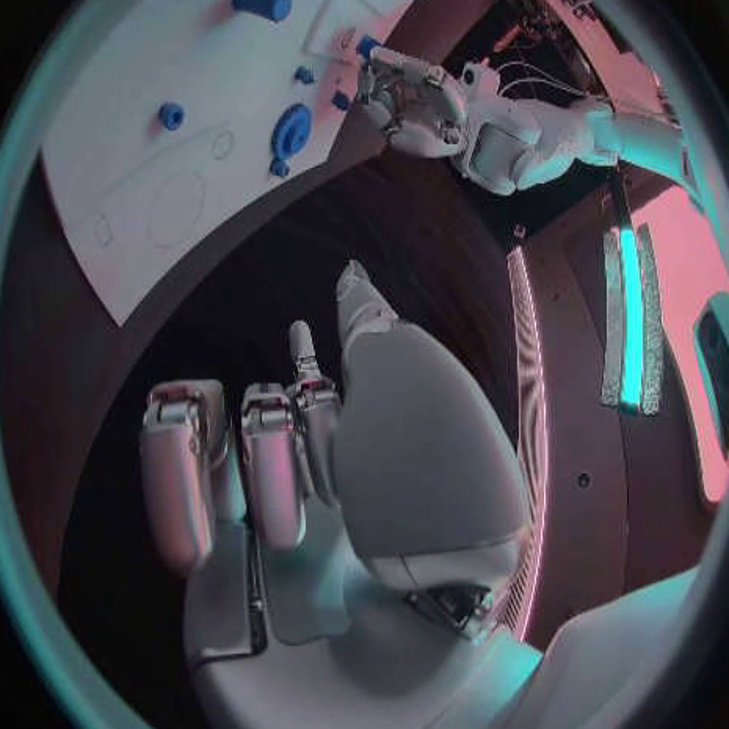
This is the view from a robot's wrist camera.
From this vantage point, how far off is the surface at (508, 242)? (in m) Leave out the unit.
2.107
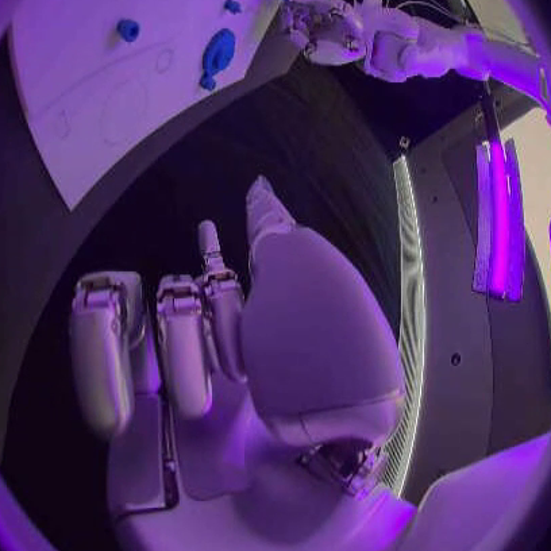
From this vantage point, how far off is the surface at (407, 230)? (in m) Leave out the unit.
1.593
